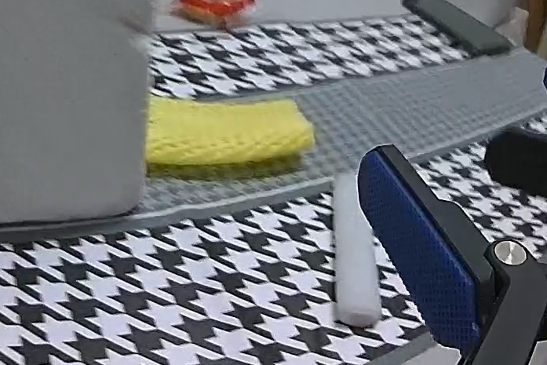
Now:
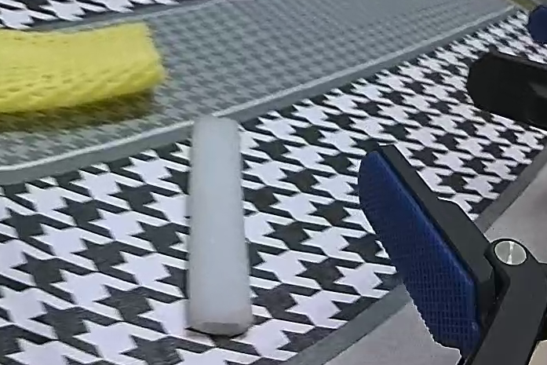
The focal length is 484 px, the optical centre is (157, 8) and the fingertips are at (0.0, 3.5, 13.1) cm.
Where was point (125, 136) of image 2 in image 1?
[283, 187]
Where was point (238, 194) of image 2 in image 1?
[369, 231]
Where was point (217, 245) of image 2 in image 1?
[355, 266]
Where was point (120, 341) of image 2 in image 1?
[287, 329]
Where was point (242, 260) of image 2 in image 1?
[373, 277]
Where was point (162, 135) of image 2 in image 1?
[310, 187]
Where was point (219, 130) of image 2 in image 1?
[352, 185]
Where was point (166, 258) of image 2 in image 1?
[318, 273]
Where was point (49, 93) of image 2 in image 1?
[229, 152]
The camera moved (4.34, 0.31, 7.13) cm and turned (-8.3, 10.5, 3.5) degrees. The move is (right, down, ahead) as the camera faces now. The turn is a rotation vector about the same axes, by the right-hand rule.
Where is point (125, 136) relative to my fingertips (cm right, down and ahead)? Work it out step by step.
Match in image 1: (283, 187)
Lens distortion: too large to triangulate
Estimated depth ~ 22.1 cm
Right of the camera ~ -1.5 cm
Down from the camera ~ 6.0 cm
Offset = (right, down, depth) - fingertips = (-1.5, 6.0, 22.1) - (0.0, 3.5, 13.1) = (-1.5, 2.5, 9.0) cm
Is that point where the fingertips would close? no
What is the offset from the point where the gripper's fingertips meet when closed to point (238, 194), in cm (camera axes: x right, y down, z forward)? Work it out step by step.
Match in image 1: (369, 231)
Lens distortion: too large to triangulate
Estimated depth ~ 18.5 cm
Right of the camera ~ 3.3 cm
Down from the camera ~ 7.6 cm
Offset = (right, down, depth) - fingertips = (3.3, 7.6, 18.5) - (0.0, 3.5, 13.1) = (3.3, 4.1, 5.4) cm
Is that point where the fingertips would close? no
